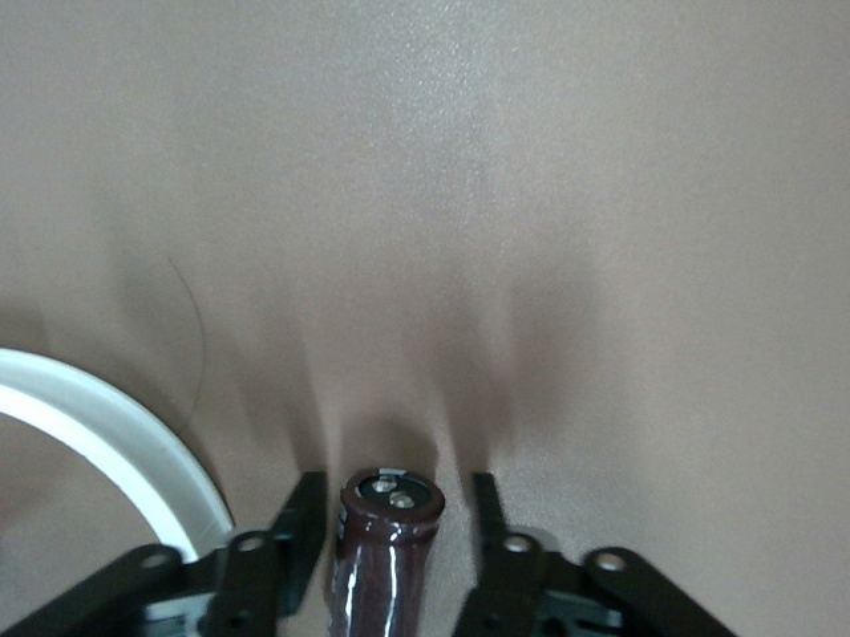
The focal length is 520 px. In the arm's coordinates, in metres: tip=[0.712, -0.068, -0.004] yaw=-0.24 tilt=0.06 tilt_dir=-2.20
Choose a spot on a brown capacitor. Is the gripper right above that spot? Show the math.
Brown capacitor: at (384, 544)
Where the gripper would land: (396, 518)
Error right in the image ≈ 0.000 m
Error up in the image ≈ 0.010 m (measured parallel to the ground, though from here the point appears below the landing spot)
Image right, in the arm's axes = (cos(yaw), sin(yaw)) = (cos(-0.24), sin(-0.24)) = (0.971, -0.238)
Image up, in the arm's axes = (-sin(yaw), cos(yaw)) = (0.238, 0.971)
Move = error right × image right + error up × image up = 0.000 × (0.971, -0.238) + 0.010 × (0.238, 0.971) = (0.002, 0.010) m
New position = tip + move = (0.712, -0.068) + (0.002, 0.010) = (0.714, -0.058) m
Distance to move = √(0.002² + 0.010²) = 0.010 m
Lined up (within 0.02 m)? 0.010 < 0.02, so yes
